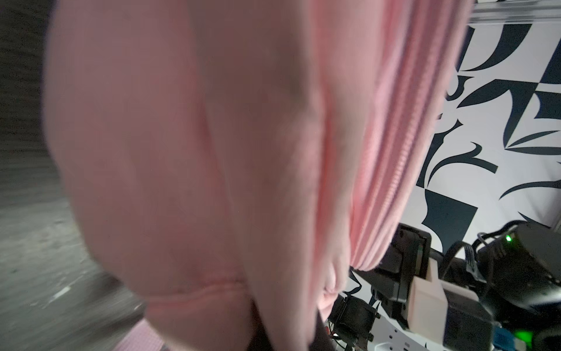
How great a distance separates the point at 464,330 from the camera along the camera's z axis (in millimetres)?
125

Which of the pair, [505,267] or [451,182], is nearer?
[505,267]

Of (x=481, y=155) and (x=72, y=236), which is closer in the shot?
(x=72, y=236)

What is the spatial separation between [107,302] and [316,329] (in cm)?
12.7

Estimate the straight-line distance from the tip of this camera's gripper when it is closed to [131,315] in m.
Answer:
0.11

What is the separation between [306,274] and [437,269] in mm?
199

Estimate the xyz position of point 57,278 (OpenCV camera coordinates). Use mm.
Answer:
(-107, 48, 92)

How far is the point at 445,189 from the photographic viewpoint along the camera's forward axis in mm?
613

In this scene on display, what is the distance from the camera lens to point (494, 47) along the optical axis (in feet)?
1.76

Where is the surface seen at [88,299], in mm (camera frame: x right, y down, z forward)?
(-106, 66, 105)

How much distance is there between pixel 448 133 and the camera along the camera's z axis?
60.2 centimetres

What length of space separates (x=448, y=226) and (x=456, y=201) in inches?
3.08

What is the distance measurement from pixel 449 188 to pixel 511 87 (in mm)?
289

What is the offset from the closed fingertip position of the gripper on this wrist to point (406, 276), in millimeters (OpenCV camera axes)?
(121, 51, 104)

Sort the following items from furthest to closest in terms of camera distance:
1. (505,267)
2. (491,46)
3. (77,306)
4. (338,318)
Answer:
(491,46) → (338,318) → (505,267) → (77,306)

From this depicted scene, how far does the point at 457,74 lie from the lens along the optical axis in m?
0.58

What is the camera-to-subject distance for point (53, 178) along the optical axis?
0.08 m

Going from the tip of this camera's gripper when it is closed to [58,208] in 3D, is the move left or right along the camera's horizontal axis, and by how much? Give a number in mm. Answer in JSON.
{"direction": "left", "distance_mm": 97}

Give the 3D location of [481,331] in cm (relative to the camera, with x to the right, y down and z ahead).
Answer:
(12.1, 9.5, 12.2)

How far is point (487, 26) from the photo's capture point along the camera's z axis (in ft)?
1.78

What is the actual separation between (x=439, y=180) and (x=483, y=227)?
0.524ft

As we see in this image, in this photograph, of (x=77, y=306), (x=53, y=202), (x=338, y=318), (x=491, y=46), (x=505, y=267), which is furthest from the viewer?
(x=491, y=46)

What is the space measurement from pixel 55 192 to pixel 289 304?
10.3 cm

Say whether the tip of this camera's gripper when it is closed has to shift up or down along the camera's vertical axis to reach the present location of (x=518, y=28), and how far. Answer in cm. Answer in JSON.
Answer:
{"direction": "up", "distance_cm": 39.1}

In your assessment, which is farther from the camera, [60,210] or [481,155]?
[481,155]

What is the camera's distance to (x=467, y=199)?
1.921ft

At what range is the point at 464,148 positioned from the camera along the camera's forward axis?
0.58m
